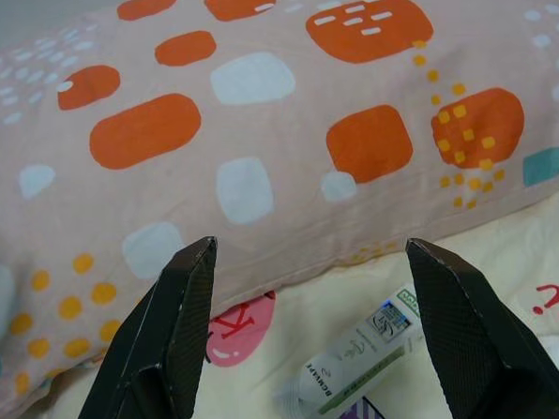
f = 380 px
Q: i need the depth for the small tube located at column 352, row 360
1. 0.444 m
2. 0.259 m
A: 2.
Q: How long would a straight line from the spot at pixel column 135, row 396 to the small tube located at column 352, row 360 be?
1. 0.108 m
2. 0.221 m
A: 2.
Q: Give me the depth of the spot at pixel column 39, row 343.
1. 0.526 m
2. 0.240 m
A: 2.
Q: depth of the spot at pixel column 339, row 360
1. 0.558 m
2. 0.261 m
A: 2.
